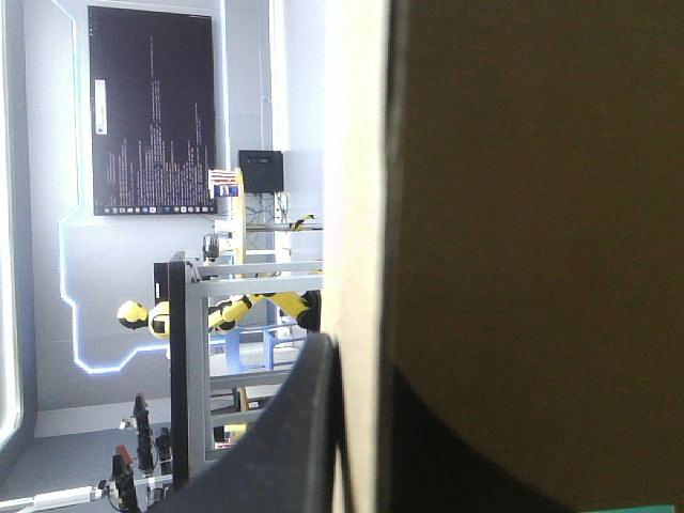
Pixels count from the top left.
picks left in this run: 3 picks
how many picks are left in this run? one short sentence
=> There are 3 picks left in this run.
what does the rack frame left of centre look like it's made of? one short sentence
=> It looks like it's made of metal.
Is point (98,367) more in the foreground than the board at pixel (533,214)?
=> no
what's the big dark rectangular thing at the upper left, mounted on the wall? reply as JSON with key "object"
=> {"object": "display screen"}
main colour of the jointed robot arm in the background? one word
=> Yellow
